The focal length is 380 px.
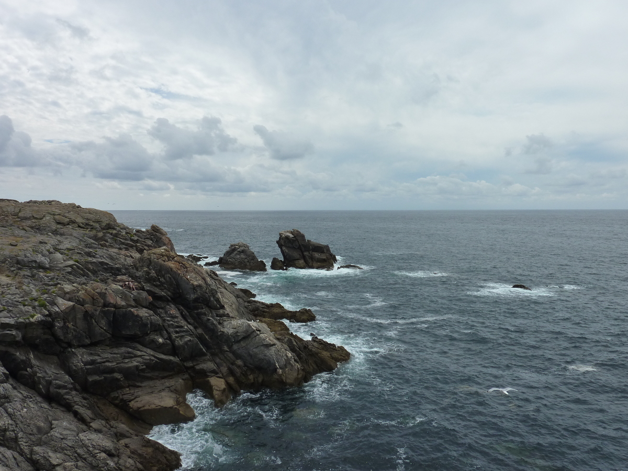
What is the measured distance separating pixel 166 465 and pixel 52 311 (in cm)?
1470

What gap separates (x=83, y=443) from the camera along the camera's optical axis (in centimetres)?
2373

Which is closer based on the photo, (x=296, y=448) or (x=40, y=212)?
(x=296, y=448)

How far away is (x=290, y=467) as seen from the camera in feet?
87.5

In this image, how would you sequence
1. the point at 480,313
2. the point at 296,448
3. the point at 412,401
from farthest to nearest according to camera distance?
the point at 480,313
the point at 412,401
the point at 296,448

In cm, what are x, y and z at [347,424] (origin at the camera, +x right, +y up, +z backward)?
(285, -1598, -3177)

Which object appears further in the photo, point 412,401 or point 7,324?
point 412,401

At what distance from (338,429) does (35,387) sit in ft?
74.0

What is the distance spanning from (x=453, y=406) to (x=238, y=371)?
20655 millimetres

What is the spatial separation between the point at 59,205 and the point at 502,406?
204 ft

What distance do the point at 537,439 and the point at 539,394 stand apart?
25.0ft

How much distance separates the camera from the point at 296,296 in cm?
6862

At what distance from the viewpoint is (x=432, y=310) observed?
204ft

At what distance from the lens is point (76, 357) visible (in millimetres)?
29219

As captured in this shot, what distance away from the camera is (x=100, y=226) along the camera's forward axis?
5044 cm

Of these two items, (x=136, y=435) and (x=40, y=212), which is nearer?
(x=136, y=435)

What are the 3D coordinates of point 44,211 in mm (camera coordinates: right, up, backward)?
(-35335, 3119, -49250)

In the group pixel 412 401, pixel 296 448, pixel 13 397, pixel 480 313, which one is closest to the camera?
pixel 13 397

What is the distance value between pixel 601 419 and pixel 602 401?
350 cm

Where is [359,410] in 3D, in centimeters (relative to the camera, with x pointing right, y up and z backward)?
(413, -1577, -3388)

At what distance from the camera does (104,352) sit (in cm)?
3112

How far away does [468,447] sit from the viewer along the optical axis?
29344 millimetres

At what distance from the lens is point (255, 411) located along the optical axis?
110 feet
